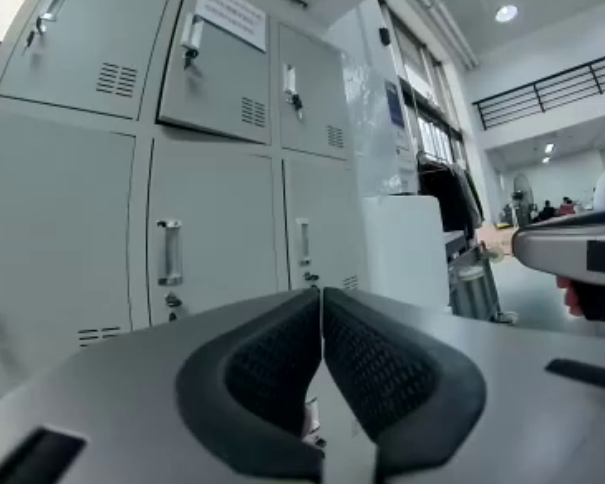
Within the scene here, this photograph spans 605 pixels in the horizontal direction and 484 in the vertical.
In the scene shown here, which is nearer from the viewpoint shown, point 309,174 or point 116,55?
point 116,55

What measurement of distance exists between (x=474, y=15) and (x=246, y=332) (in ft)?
22.893

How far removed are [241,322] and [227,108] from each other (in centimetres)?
50.6

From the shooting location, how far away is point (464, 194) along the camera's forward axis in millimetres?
2061

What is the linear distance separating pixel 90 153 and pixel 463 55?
753.0cm

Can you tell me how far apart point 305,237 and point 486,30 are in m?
7.205

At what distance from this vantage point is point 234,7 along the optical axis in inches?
17.78

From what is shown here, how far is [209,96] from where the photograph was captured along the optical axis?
0.436 meters

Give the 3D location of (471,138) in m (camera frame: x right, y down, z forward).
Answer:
(3.828, -2.127, 4.584)

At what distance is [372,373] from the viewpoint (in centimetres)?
8.8

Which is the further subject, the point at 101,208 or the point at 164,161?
the point at 164,161

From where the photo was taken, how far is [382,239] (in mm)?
742

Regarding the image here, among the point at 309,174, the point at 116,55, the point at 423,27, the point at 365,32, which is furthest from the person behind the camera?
the point at 423,27

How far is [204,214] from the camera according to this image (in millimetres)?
462

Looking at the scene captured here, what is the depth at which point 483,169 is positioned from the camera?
4630 millimetres

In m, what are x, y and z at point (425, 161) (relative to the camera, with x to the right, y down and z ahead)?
(1.210, -0.741, 2.204)

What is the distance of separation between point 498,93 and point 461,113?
144.2cm

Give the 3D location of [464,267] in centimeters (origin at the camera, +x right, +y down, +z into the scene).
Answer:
(88.3, 18.5, 127.0)

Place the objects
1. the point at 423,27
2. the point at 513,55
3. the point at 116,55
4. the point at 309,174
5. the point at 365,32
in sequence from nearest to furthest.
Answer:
the point at 116,55, the point at 309,174, the point at 365,32, the point at 423,27, the point at 513,55

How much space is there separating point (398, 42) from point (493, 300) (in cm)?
411.6

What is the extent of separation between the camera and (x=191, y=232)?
446 millimetres

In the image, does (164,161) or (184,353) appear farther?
(164,161)

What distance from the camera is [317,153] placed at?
2.168 feet
